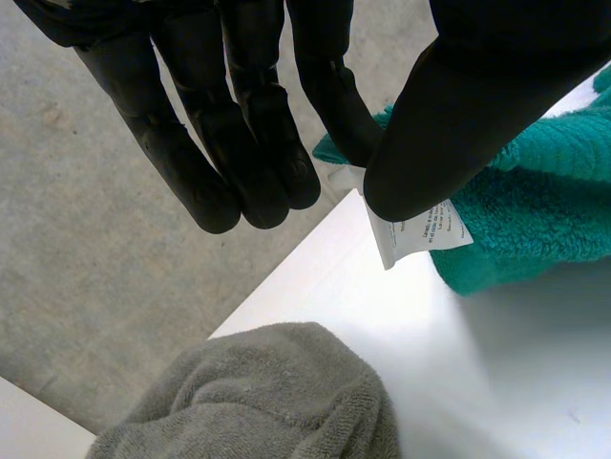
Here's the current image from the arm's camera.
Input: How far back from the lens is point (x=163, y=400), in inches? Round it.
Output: 14 in
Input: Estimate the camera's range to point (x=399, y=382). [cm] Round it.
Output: 30 cm
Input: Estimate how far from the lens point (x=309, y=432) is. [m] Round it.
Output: 0.27 m
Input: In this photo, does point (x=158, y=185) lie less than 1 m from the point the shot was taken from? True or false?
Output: true
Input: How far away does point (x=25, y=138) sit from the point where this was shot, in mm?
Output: 519 mm
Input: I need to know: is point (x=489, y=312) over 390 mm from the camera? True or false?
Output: false
